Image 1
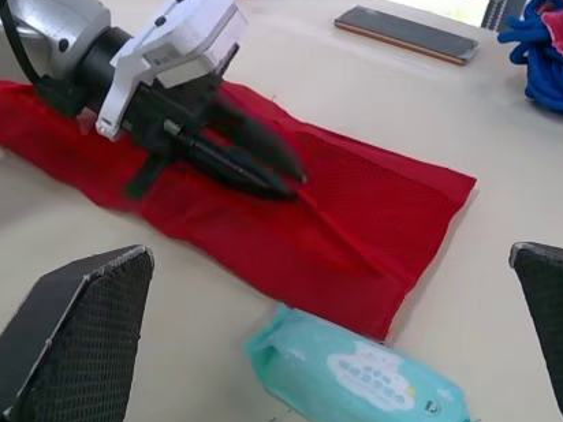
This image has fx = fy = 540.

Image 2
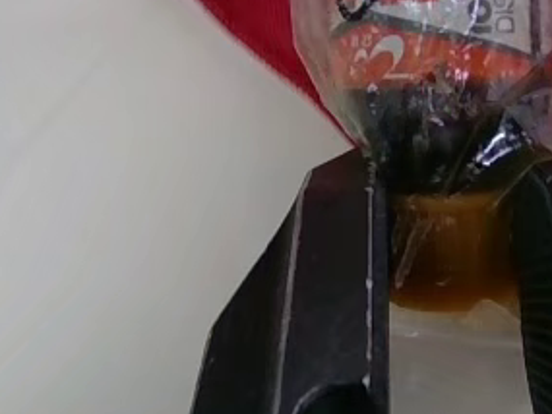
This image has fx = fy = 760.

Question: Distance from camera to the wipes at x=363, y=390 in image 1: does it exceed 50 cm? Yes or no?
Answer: No

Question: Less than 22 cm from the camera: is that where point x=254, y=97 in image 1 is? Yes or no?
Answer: No

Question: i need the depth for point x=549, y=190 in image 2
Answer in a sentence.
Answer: The depth is 7.6 cm.

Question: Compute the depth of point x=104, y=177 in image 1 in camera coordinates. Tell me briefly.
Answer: 33.7 cm, roughly.

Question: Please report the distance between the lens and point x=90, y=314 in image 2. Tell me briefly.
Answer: Close to 11.5 cm.

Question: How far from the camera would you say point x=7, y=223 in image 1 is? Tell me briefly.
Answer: Depth: 30.4 cm.

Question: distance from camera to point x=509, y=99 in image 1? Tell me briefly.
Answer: 51.1 cm from the camera.

